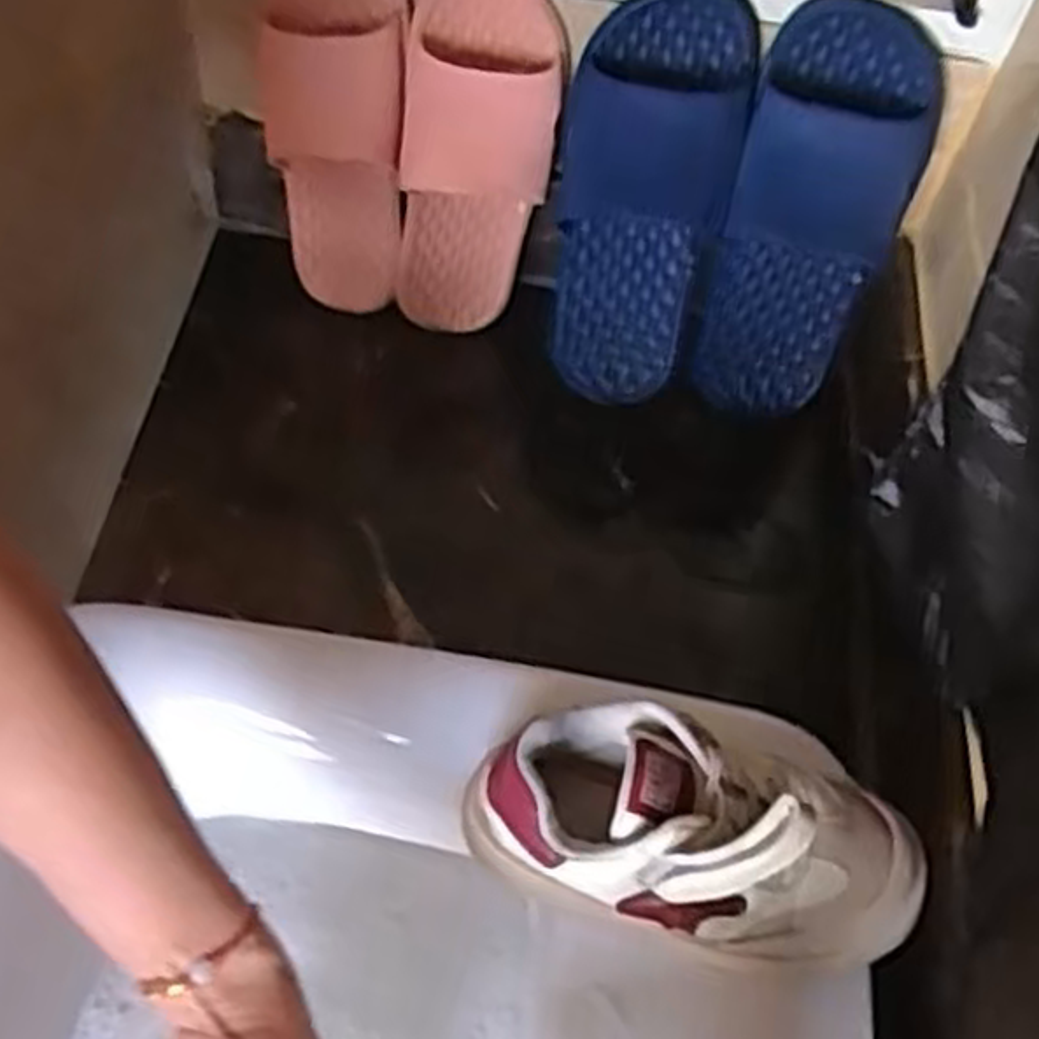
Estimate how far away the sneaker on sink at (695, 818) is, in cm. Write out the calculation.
Endpoints: (487, 753), (915, 925)
Actual size ~ 19.9 cm
Apparent size = sqrt((915 - 487)**2 + (925 - 753)**2) = 461 px
Focal length ~ 1200 px
Depth = focal length * actual size / apparent size = 1200 * 19.9 / 461 = 51.8 cm
